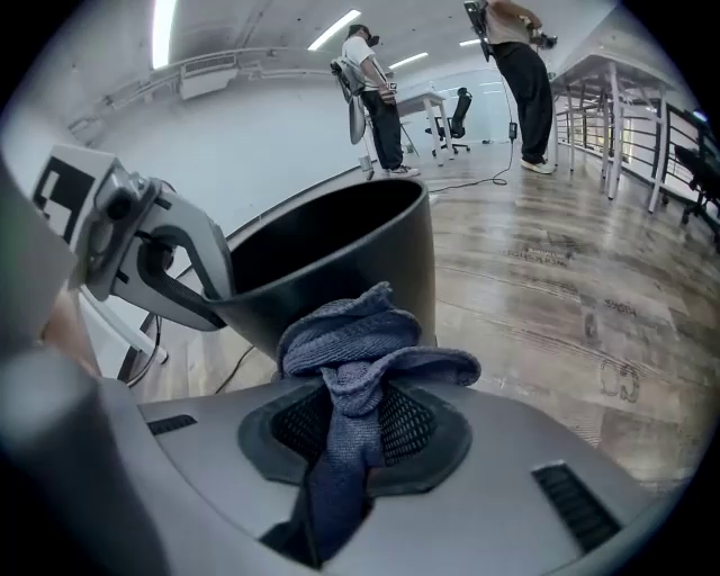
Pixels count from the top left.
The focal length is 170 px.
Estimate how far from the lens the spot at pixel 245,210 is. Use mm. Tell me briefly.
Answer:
The depth of the spot at pixel 245,210 is 2569mm.
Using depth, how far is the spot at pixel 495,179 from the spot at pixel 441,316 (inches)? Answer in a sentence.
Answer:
A straight line from the spot at pixel 495,179 to the spot at pixel 441,316 would be 43in long.
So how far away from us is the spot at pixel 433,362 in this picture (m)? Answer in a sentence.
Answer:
In this image, the depth of the spot at pixel 433,362 is roughly 0.09m.
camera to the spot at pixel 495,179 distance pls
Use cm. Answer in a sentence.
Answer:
From where the picture was taken, the spot at pixel 495,179 is about 78cm away.
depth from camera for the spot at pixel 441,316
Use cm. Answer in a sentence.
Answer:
The camera sees the spot at pixel 441,316 at a depth of 30cm.
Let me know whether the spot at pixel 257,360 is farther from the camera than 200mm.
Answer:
yep
